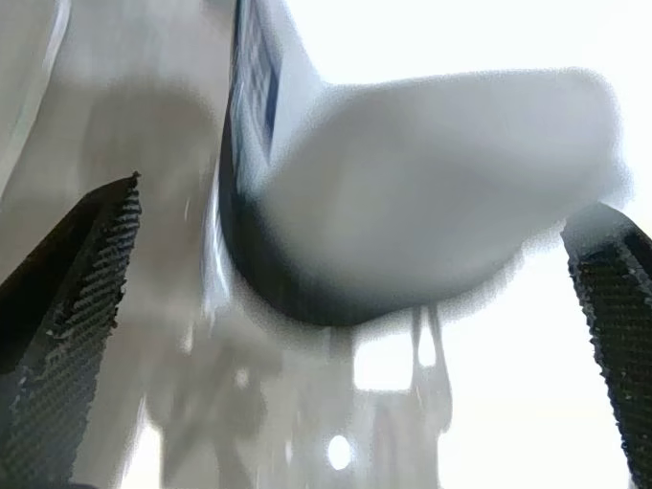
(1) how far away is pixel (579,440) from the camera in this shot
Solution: 0.277 meters.
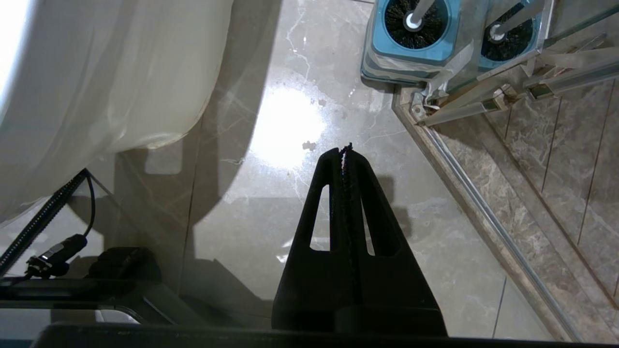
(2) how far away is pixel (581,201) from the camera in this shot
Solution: 0.533 meters.
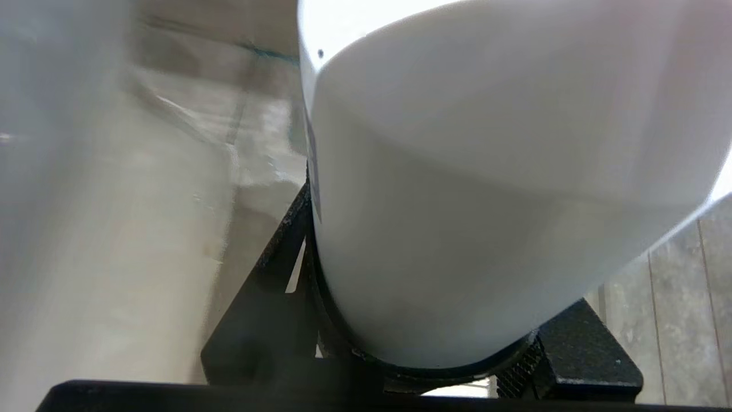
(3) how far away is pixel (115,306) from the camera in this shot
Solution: 0.359 meters.
